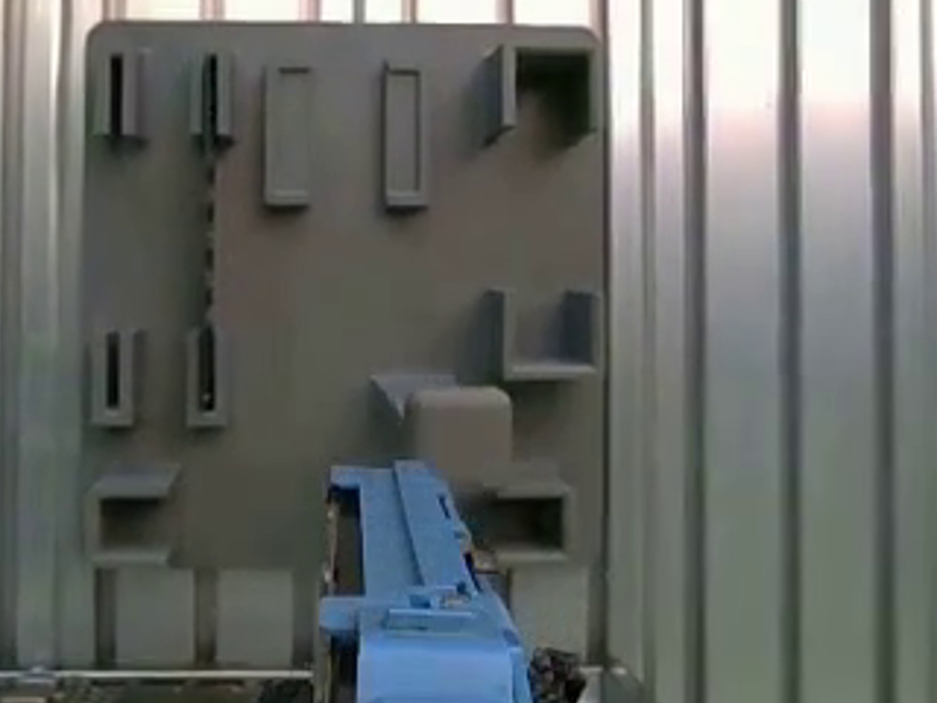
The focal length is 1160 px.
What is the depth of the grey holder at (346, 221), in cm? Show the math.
Real size ≈ 20.1 cm
Edges: (86, 295), (604, 295)
Size in the image = 604 − 86 = 518 px
Depth = focal length × real size ÷ size in the image = 1160 × 20.1 ÷ 518 = 45.0 cm
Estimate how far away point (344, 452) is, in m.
0.461
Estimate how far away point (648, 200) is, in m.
0.475
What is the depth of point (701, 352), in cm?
47.4
